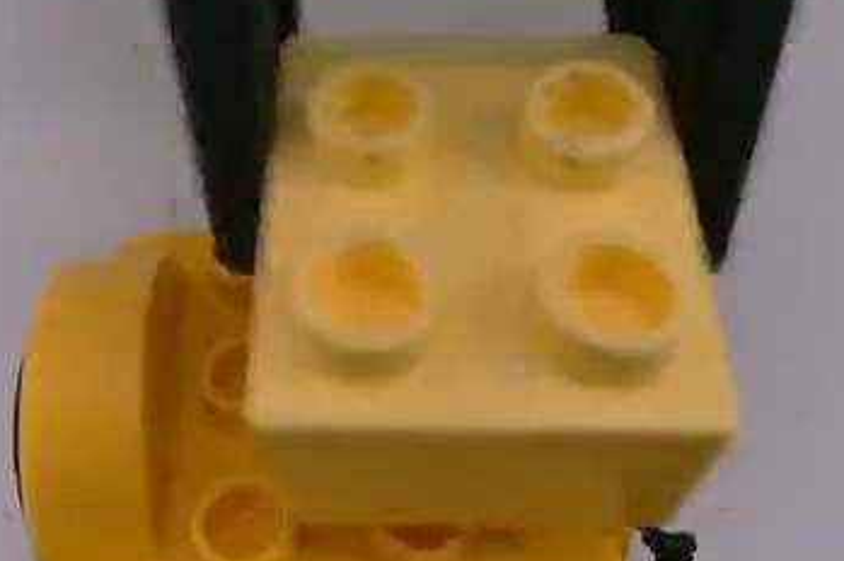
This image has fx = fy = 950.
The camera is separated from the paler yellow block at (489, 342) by 64 mm.
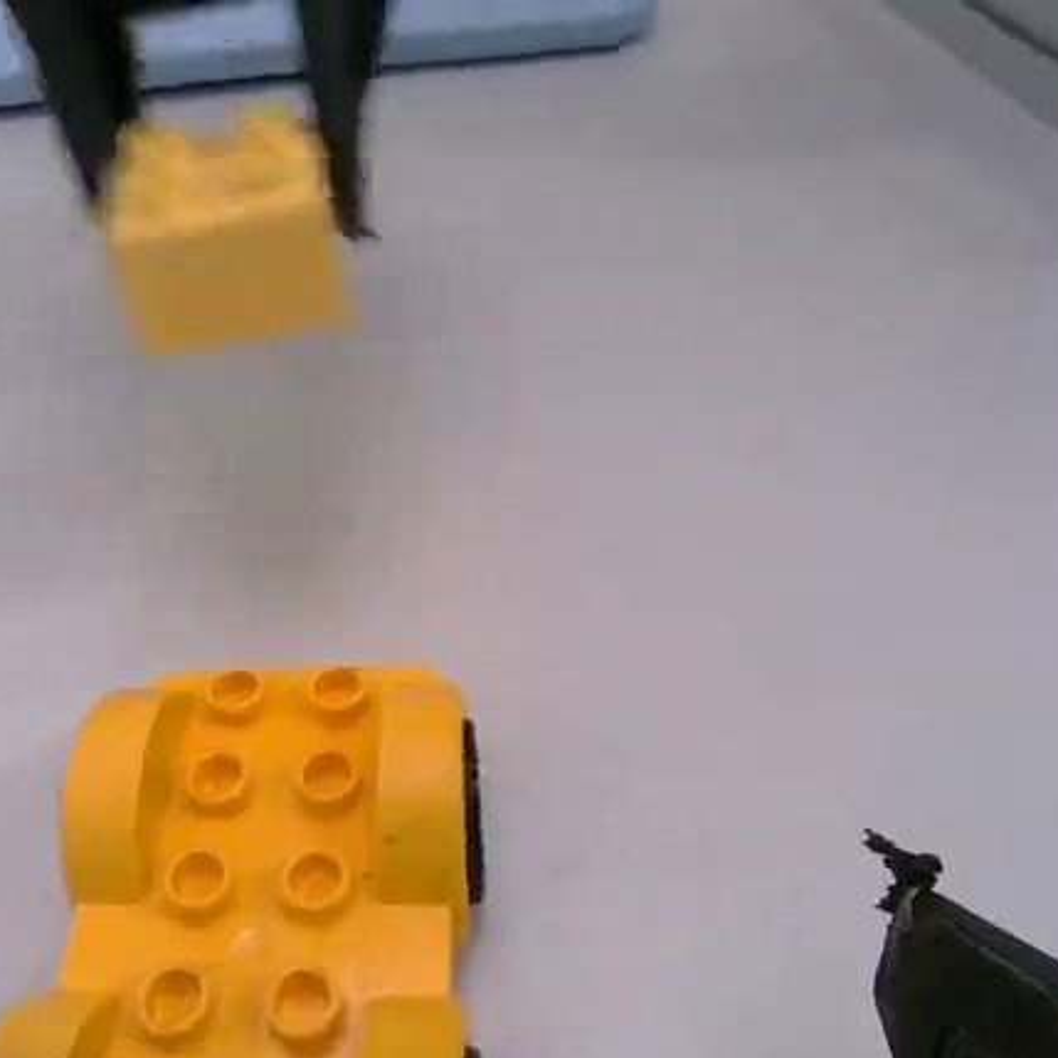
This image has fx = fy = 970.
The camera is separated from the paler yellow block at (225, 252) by 129 mm.
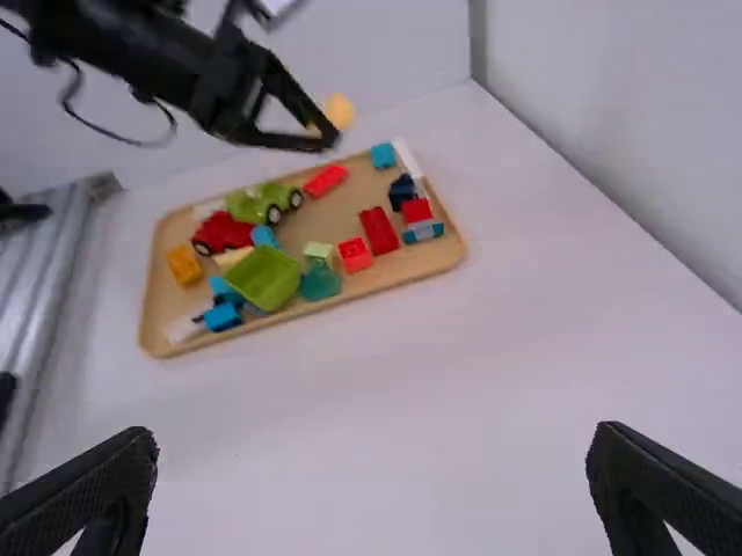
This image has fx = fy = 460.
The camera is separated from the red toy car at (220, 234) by 571 mm.
